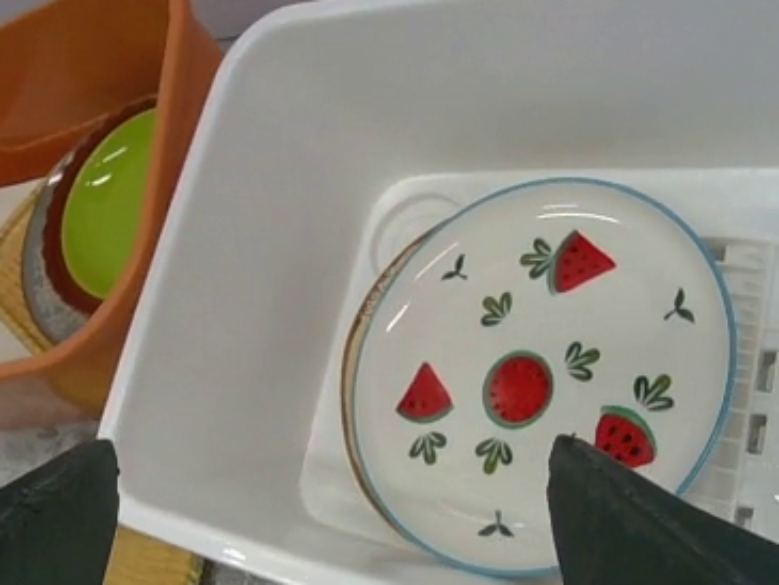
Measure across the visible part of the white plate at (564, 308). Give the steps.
Real size ≈ 20.5 cm
Edge pixels: (361, 480), (711, 264)
Size in the image = √((711 − 361)² + (480 − 264)²) = 411 px
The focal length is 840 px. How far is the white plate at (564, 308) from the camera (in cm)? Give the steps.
Depth = focal length × real size / size in the image = 840 × 20.5 / 411 = 41.9 cm
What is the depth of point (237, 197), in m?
0.462
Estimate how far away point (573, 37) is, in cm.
38.8
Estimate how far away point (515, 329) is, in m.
0.443
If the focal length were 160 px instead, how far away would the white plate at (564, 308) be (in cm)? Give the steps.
Depth = focal length × real size / size in the image = 160 × 20.5 / 411 = 8.0 cm
